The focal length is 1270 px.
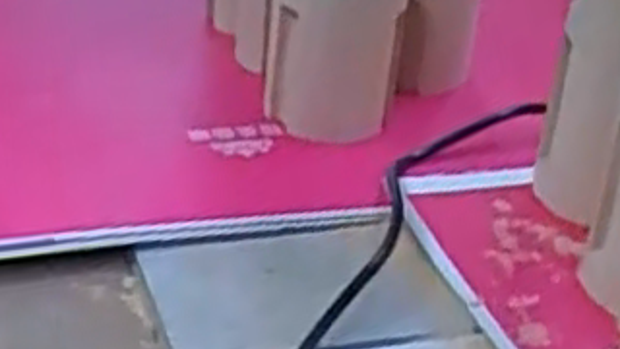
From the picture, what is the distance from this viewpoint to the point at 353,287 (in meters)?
0.64

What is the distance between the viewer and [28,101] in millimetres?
900

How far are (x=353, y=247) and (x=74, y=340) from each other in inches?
6.49

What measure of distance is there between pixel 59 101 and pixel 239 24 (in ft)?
0.47

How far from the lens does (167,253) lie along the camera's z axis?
68.0cm

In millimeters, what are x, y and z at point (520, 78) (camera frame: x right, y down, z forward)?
(167, -77, 1037)

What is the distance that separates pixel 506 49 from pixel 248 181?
1.156 feet

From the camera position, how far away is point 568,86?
727 mm

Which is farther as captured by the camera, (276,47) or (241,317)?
(276,47)

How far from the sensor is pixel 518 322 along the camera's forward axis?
25.99 inches

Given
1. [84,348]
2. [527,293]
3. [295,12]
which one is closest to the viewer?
[84,348]

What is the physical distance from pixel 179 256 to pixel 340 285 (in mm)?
94

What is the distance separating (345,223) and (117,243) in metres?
0.13

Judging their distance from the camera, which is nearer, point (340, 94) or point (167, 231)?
point (167, 231)

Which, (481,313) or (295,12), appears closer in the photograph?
(481,313)

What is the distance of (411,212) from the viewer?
720 millimetres

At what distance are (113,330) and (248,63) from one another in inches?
13.21

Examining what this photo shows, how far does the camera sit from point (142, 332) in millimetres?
631

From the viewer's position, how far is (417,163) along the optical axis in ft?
2.55

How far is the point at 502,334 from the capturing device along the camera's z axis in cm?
64.6

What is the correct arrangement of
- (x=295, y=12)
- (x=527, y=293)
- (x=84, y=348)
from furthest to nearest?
1. (x=295, y=12)
2. (x=527, y=293)
3. (x=84, y=348)

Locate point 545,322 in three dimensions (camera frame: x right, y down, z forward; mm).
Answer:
(120, 76, 662)

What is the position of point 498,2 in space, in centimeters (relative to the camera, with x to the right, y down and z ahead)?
(15.9, -14.5, 109.4)
